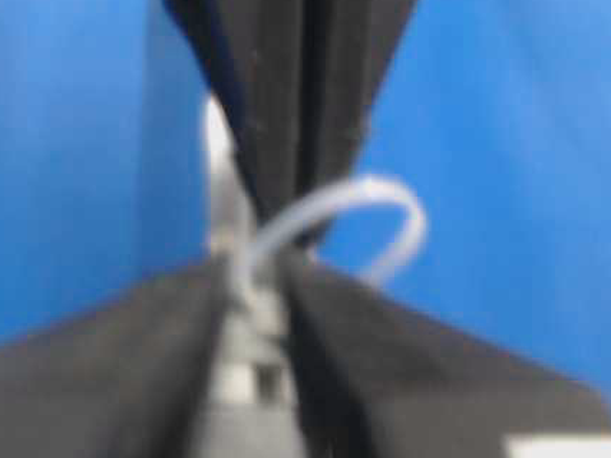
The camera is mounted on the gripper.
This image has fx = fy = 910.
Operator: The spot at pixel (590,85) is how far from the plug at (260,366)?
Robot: roughly 0.191 metres
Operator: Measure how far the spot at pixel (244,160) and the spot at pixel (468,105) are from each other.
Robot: roughly 0.155 metres
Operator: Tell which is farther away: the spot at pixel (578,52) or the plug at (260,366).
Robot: the spot at pixel (578,52)
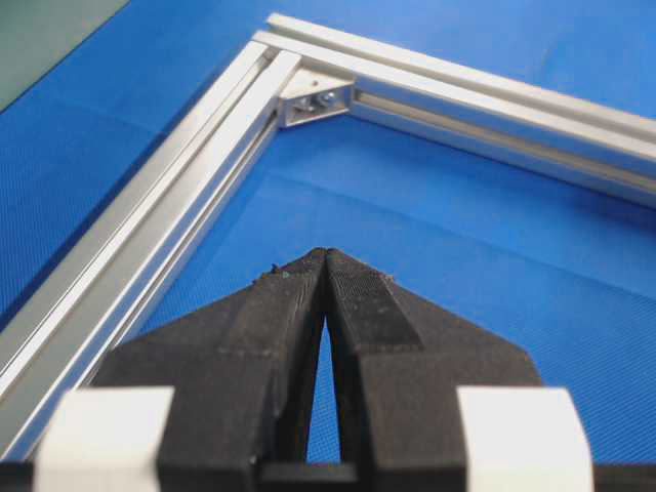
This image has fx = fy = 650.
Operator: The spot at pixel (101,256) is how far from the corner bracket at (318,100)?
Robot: roughly 0.138 metres
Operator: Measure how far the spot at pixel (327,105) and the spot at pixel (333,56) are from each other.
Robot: roughly 0.024 metres
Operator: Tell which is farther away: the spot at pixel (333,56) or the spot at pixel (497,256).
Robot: the spot at pixel (333,56)
